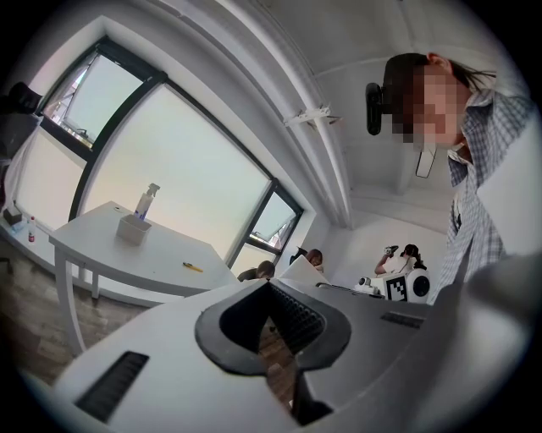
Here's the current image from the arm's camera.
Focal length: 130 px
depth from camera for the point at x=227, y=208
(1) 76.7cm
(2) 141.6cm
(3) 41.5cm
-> 2
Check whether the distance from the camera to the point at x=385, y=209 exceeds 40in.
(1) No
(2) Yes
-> 2
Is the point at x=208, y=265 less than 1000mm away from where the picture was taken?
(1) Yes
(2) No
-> 1
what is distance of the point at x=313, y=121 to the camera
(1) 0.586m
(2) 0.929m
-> 2
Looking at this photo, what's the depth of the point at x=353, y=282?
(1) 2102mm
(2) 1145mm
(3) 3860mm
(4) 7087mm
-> 1
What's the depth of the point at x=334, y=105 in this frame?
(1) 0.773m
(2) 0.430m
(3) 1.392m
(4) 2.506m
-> 3
